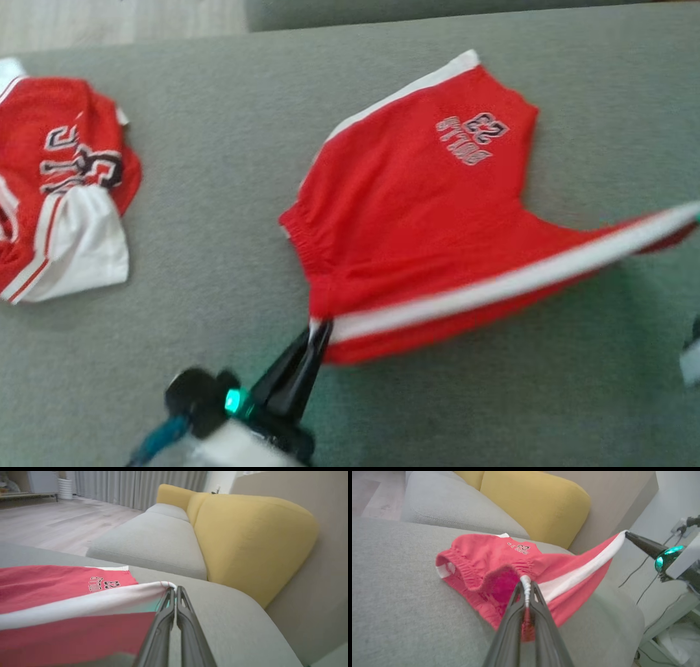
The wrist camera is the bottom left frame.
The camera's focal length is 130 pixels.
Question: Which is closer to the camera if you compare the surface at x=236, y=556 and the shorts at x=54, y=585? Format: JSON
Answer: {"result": "shorts at x=54, y=585"}

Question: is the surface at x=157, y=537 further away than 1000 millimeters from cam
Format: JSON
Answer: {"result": false}

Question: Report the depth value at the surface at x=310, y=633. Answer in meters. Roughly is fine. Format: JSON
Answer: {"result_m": 0.48}

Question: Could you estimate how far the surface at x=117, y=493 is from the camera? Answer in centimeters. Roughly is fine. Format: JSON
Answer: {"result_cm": 312}

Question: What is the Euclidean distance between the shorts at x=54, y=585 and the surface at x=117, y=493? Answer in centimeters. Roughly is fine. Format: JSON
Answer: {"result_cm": 370}

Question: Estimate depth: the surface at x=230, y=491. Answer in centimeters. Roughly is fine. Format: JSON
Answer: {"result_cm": 148}

